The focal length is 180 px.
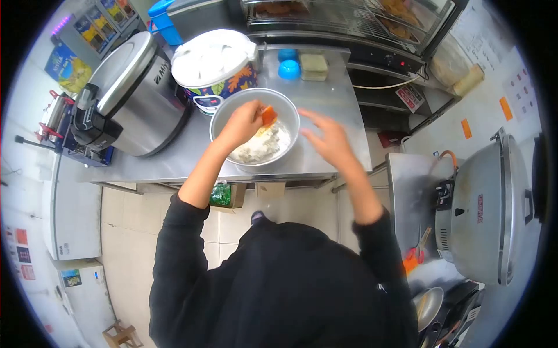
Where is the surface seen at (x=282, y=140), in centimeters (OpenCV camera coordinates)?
(2.9, -11.7, 56.9)

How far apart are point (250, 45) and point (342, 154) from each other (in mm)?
394

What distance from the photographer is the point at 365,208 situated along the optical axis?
0.976ft

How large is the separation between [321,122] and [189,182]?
260 mm

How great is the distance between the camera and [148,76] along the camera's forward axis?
337 millimetres

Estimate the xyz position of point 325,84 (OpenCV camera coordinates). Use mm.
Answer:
(205, -368, 620)

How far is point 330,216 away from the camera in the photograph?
114.6cm

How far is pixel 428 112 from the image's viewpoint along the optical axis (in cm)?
105.3

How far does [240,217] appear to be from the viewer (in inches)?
53.66

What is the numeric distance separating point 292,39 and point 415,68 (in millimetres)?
651

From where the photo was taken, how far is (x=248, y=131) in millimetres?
334

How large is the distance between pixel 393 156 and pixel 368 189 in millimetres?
443

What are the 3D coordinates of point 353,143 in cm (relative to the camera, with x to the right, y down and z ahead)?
(27.9, -11.8, 57.0)

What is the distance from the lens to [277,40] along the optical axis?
550 millimetres

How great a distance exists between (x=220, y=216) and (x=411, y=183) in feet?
4.191

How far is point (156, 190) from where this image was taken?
53.49 inches

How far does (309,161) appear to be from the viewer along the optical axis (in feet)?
1.807

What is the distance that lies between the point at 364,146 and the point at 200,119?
614 millimetres
